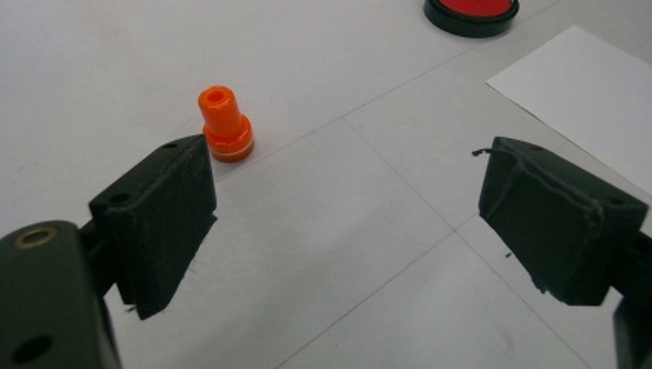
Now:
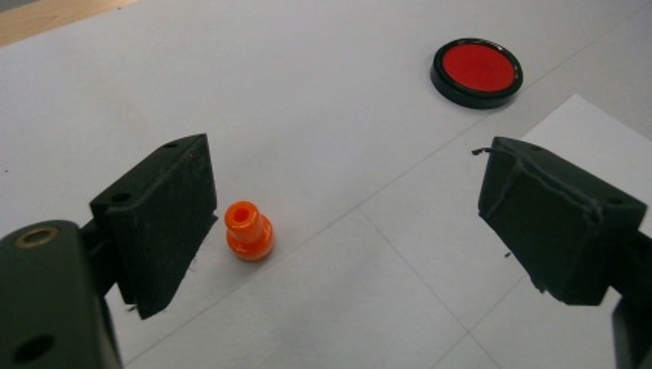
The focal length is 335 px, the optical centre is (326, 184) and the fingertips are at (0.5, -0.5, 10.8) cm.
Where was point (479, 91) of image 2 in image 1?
[473, 16]
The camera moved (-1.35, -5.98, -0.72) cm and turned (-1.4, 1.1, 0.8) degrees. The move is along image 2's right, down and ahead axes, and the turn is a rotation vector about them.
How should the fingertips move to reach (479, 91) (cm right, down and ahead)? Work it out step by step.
Same point in image 1: (473, 16)
Lens distortion: small
Corrected for the turn = (473, 16) rotated by (1.4, -1.1, -0.8) degrees = (465, 5)
Parallax in y = 5 - 91 = -86 px
Pixels from centre = 5 - 184 = -179 px
Depth = (focal length * move down - pixels from centre * move ahead) / parallax = (335 * (-5.98) - (-179) * (-0.72)) / (-86) = (-2003.3 - 128.88) / (-86) = -2132.18 / (-86) = 24.8 cm
Right of the camera = (x - centre x) * depth / focal length = (479 - 326) * 24.8 / 335 = 11.3 cm
Down from the camera = (y - centre y) * depth / focal length = (91 - 184) * 24.8 / 335 = -6.9 cm
Offset = (right, down, depth) - fingertips = (11.3, -6.9, 24.8) - (0.5, -0.5, 10.8) = (10.8, -6.4, 14.0) cm
Between the fingers? no
